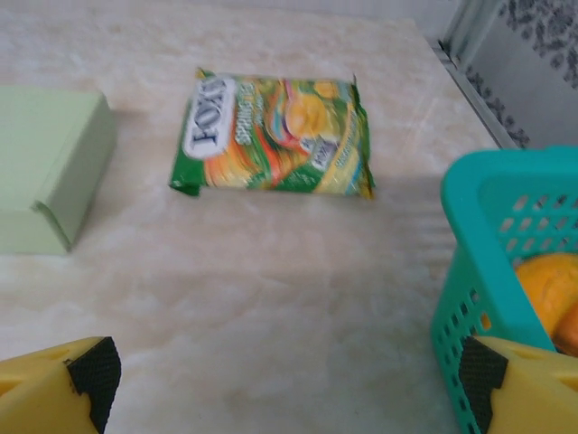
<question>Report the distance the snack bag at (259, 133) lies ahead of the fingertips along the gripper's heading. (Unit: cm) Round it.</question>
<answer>19 cm</answer>
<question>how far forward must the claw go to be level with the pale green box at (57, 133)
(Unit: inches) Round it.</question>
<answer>6 in</answer>
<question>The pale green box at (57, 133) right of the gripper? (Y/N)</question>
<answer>N</answer>
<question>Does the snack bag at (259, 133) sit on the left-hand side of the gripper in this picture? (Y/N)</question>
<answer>Y</answer>
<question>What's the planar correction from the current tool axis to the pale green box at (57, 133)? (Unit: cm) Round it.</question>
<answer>left 14 cm, up 3 cm</answer>
